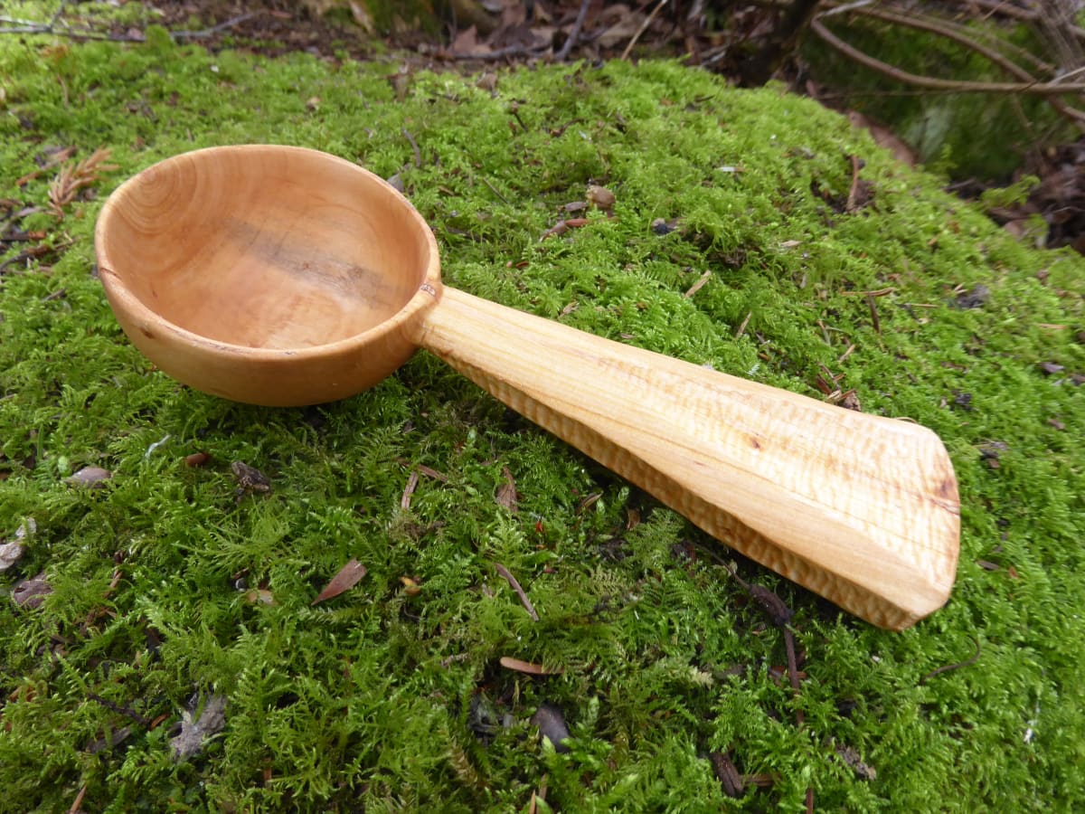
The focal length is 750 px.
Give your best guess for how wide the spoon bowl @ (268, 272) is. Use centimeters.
7.1 cm.

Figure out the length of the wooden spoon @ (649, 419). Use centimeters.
15.9 cm.

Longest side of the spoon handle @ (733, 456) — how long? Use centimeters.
9.5 cm.

